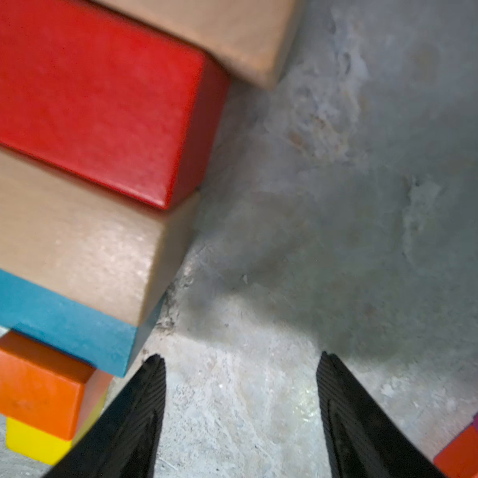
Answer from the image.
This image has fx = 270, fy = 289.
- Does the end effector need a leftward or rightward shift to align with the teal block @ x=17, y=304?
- Left.
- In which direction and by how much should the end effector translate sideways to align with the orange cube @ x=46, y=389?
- Left by 2.3 inches.
